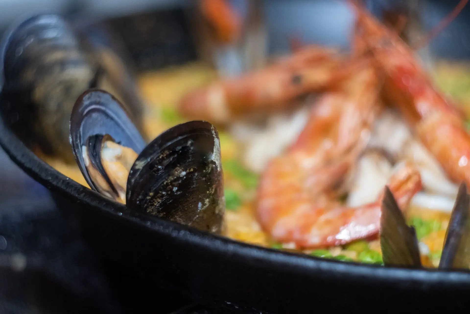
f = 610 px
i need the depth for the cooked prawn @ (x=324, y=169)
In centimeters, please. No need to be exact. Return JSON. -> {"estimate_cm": 30}
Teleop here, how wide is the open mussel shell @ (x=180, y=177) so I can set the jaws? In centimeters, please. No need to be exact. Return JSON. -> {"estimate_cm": 3}
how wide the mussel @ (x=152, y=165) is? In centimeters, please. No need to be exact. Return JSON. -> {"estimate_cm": 3}
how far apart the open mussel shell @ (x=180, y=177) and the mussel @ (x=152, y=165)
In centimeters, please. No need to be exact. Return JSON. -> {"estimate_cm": 1}
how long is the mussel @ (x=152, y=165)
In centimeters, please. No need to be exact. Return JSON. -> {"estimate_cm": 6}
